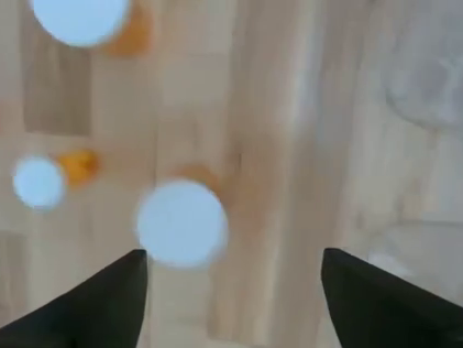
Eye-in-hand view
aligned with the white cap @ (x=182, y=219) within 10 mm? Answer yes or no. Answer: no
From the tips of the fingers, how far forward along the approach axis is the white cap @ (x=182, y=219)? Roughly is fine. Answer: Roughly 3 in ahead of the tips.
